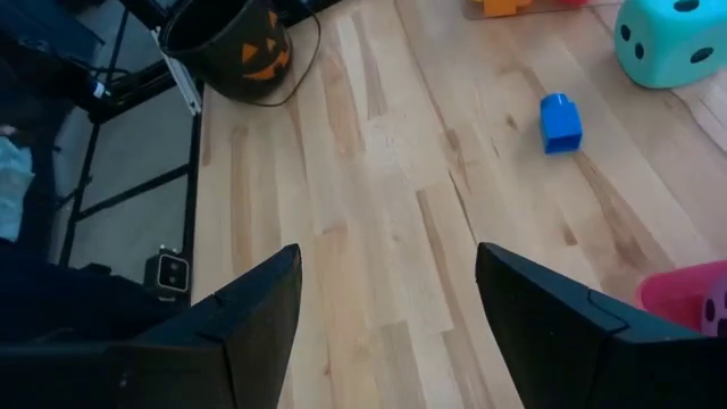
The teal die at (670,32) sits 36.8 centimeters from the gripper's fingertips.
